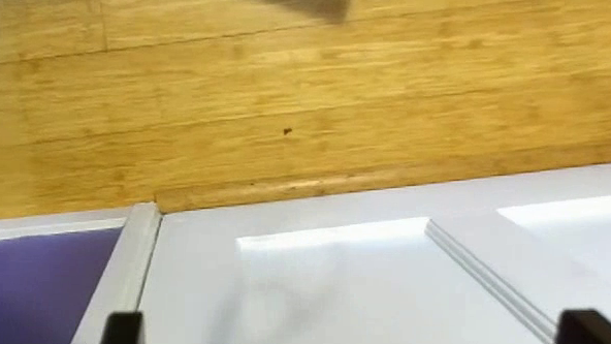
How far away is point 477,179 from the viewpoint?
1421 millimetres

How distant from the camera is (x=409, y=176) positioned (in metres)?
1.407

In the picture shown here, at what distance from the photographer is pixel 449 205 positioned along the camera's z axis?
1.255 metres

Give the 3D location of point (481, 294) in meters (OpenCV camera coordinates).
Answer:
(0.194, 0.139, 0.867)

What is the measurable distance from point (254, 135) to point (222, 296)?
0.511 m

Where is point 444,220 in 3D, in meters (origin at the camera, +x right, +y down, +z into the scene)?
(0.201, 0.074, 1.148)

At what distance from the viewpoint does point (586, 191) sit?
1.265m

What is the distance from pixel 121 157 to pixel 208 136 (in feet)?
0.526

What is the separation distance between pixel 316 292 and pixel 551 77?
72.3 centimetres

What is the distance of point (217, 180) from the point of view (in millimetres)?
1360

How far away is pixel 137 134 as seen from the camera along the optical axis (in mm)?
1323

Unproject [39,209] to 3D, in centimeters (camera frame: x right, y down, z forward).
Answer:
(-48.1, 6.5, 132.5)

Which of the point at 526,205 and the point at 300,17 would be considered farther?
the point at 300,17

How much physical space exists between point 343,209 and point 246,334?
1.712ft

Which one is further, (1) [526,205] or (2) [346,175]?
(2) [346,175]

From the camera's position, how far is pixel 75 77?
1290 millimetres

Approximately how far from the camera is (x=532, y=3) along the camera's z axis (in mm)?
1380

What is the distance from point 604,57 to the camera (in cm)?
141.9

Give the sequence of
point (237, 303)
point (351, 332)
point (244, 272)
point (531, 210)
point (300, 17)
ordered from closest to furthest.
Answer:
point (351, 332), point (237, 303), point (244, 272), point (531, 210), point (300, 17)

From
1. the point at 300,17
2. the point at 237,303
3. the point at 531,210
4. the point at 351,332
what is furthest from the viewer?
the point at 300,17

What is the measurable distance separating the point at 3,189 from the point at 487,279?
0.860 metres

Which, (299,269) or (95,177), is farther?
(95,177)

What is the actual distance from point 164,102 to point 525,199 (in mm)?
615
